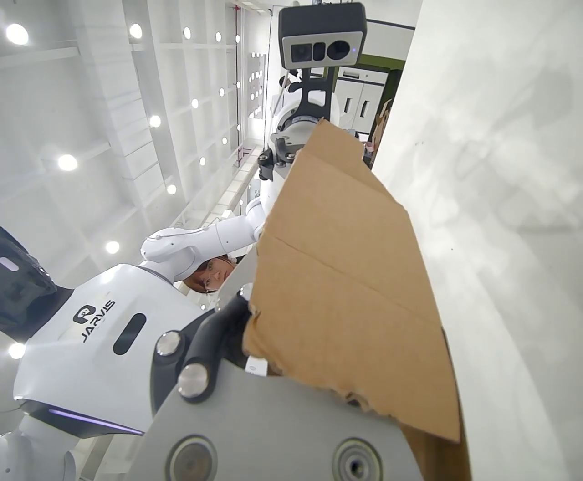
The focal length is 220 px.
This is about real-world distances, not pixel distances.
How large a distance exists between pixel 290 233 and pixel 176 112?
5.22 meters

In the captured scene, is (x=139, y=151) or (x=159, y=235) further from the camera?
(x=139, y=151)

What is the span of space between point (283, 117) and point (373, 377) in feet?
0.88

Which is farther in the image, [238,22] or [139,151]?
[238,22]

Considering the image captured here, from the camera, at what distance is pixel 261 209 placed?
1.663ft

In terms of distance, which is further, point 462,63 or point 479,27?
point 462,63

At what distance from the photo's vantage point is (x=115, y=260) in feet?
12.64

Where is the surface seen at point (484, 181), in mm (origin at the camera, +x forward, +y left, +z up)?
(215, -207, 47)

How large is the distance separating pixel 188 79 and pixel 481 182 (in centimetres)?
547.1

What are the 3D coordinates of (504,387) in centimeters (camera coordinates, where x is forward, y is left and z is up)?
(15.8, -18.2, -13.6)

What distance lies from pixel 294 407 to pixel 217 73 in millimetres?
6333

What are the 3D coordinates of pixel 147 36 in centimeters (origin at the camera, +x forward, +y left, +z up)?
(339.9, 238.2, 320.8)

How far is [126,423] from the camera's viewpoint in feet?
0.97

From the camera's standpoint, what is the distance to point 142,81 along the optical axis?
3733 mm

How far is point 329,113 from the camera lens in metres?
0.25

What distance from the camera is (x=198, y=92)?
4626 millimetres

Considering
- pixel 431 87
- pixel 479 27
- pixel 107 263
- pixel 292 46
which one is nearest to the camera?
pixel 292 46

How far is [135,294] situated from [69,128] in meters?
4.05

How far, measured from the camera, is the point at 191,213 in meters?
5.23

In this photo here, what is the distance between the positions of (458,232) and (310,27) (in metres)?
0.26

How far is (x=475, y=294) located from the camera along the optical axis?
8.24 inches

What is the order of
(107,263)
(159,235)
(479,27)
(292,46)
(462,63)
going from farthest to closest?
1. (107,263)
2. (159,235)
3. (462,63)
4. (479,27)
5. (292,46)

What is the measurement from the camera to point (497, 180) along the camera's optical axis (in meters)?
0.20
